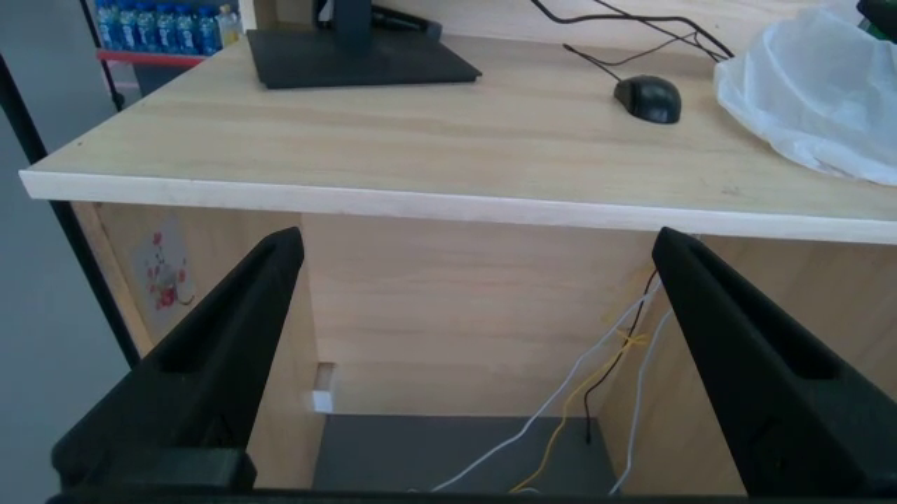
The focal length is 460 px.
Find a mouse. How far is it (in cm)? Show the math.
Position in the image: (646, 93)
Endpoints: (616, 90), (680, 106)
Span in pixels = sqrt((680 - 616)^2 + (106 - 90)^2) = 66 px
Actual span ≈ 6.3 cm
Depth = focal length * actual span / span in pixels = 460 * 6.3 / 66 = 43.9 cm
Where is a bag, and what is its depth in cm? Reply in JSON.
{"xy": [808, 88], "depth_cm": 36.5}
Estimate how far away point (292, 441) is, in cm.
85.3
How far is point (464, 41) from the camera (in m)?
0.593
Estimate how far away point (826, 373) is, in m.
0.082
